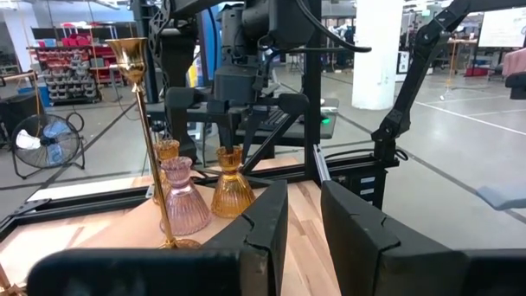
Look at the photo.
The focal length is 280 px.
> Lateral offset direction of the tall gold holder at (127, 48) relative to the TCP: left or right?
left
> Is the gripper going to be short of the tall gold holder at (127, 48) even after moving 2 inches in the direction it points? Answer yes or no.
Yes
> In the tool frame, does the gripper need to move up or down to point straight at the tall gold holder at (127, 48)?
Up
